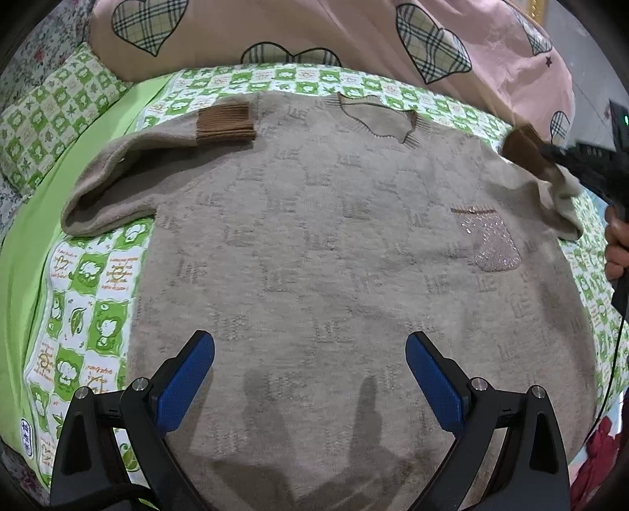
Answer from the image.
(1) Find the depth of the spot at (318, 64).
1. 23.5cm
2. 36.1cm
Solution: 2.
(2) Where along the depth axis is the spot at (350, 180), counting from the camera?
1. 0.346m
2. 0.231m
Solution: 2.
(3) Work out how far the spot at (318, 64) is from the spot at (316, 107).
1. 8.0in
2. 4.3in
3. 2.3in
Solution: 1.
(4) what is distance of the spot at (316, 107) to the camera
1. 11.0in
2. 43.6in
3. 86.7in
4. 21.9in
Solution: 1.
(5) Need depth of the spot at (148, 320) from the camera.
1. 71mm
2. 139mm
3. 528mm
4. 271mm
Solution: 2.
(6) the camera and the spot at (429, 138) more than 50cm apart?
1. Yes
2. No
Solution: 2.
